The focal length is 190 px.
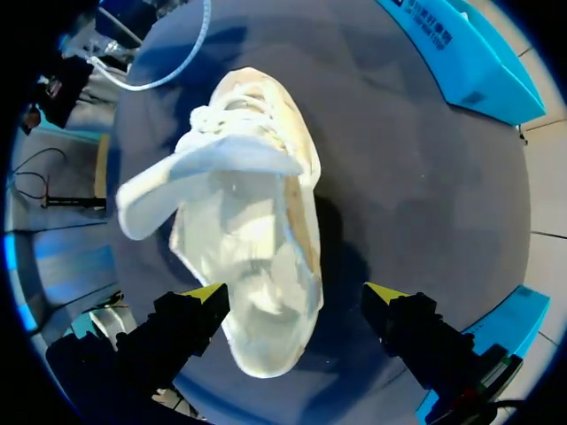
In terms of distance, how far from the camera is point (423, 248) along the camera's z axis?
19.6 cm

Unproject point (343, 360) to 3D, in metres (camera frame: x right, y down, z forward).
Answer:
(0.070, 0.213, 0.211)

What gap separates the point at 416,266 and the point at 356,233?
0.323 feet

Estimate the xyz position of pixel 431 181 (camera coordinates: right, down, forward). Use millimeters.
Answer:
(173, -47, 191)

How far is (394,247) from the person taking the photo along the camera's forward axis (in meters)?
0.20

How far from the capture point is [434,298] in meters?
0.20

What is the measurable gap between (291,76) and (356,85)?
0.283 ft

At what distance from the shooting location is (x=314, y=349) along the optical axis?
0.21 m

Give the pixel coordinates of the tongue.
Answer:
(212, 166)

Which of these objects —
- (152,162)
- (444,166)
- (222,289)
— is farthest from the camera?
(152,162)

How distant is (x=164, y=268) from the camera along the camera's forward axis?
22.1 cm

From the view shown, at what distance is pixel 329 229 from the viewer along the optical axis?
203 millimetres

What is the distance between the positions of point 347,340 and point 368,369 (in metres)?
0.09

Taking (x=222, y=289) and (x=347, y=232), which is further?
(x=347, y=232)

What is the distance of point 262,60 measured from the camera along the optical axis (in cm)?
19.6

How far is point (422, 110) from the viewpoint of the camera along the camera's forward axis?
0.18 meters

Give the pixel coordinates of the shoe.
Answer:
(258, 243)

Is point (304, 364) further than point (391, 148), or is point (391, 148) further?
point (304, 364)

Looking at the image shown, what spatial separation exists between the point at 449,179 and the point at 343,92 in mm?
184
